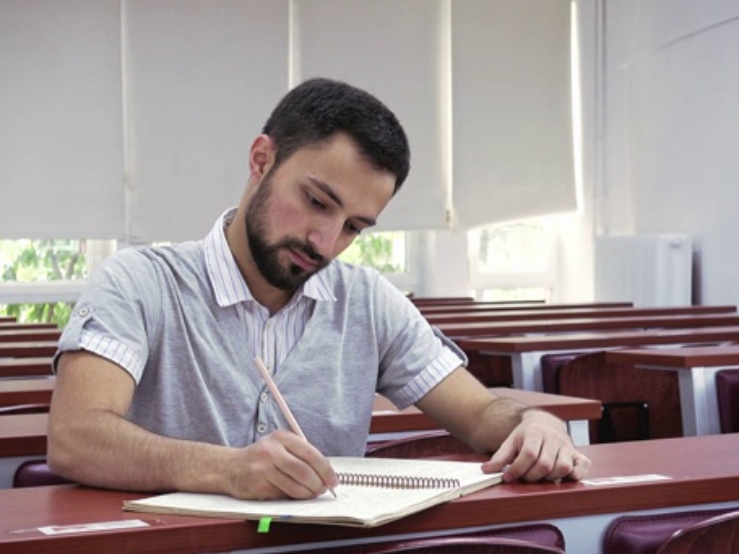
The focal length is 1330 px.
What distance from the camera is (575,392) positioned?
3.90 metres

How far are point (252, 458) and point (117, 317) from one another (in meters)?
0.41

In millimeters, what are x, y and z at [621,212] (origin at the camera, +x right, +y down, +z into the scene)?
(1944, -502, 10285)

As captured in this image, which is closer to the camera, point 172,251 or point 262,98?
point 172,251

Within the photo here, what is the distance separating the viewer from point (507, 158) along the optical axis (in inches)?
427

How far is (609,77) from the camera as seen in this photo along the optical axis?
34.0 feet

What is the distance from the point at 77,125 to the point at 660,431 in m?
6.73

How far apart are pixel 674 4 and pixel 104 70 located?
415 cm

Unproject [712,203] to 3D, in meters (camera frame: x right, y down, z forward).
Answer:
(2.32, -0.50, 9.03)

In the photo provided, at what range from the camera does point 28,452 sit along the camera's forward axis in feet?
6.94

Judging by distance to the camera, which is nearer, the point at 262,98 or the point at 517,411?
the point at 517,411

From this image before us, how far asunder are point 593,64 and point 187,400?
30.2ft

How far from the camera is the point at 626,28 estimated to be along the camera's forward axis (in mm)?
10063

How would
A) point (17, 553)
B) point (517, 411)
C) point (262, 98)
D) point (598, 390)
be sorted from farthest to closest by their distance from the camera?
point (262, 98) → point (598, 390) → point (517, 411) → point (17, 553)

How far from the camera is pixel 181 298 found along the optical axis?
1.87 m

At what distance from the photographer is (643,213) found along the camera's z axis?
32.6 feet

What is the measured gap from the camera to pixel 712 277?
9.06m

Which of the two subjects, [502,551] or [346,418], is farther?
[346,418]

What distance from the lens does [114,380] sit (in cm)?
172

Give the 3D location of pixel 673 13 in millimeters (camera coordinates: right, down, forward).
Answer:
(2137, -1851, 9377)

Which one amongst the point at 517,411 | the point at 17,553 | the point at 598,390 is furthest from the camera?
the point at 598,390

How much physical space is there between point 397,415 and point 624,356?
1269mm

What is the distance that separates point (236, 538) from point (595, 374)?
8.72 feet
